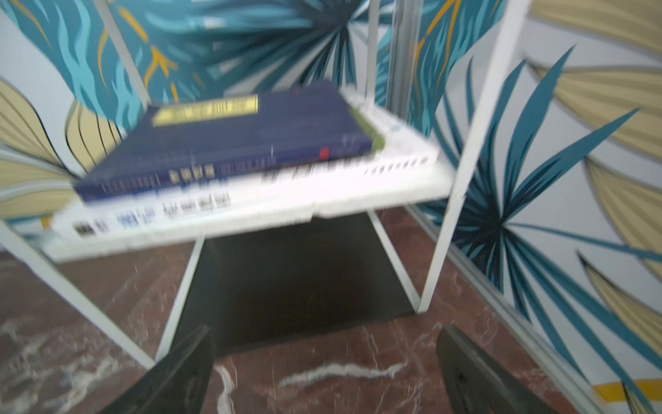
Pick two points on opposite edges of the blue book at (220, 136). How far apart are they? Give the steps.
True size ≈ 18.1 cm
Edges: (108, 156), (351, 115)
Size in the image = √((351 − 108)² + (156 − 115)²) = 246 px
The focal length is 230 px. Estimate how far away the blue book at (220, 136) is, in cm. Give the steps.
Distance = focal length × true size / size in the image = 230 × 18.1 / 246 = 16.9 cm
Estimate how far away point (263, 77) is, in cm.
40.8
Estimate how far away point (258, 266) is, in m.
0.347
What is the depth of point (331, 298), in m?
0.301
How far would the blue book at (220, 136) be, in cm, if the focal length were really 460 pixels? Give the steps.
Distance = focal length × true size / size in the image = 460 × 18.1 / 246 = 33.8 cm
